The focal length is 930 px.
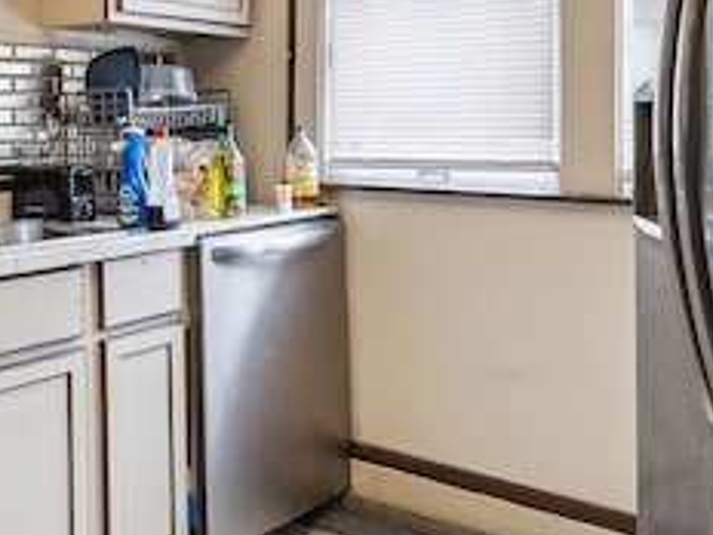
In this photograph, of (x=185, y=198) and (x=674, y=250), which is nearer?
(x=674, y=250)

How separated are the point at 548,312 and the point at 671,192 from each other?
1.50 metres

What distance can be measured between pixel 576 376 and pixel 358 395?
2.19ft

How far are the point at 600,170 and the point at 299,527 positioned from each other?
4.25 ft

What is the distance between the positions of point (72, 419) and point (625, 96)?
1.50 metres

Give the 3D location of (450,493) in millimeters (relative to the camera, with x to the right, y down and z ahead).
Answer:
(237, 605, 2744)

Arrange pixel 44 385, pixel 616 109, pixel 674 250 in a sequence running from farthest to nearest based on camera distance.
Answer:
pixel 616 109, pixel 44 385, pixel 674 250

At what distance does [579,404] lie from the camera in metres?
2.50

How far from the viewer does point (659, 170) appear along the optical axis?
106 cm

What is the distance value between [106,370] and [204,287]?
337 mm

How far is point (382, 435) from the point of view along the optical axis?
9.34 feet

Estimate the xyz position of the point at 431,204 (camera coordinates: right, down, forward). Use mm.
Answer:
(198, -186, 2655)

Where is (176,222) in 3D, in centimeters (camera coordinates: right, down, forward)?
(-46, -12, 232)

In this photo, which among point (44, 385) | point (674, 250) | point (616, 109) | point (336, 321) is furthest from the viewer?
point (336, 321)

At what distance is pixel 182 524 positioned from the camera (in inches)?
91.3

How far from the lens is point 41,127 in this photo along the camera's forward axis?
2.54 metres

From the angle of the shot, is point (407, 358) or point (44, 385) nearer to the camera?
point (44, 385)

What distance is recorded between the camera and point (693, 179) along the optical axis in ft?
3.35

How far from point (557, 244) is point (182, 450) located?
1071mm

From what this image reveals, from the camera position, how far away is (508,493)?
2645 mm

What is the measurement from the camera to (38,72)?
8.21 ft

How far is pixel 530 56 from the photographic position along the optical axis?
8.15ft

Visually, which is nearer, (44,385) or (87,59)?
(44,385)
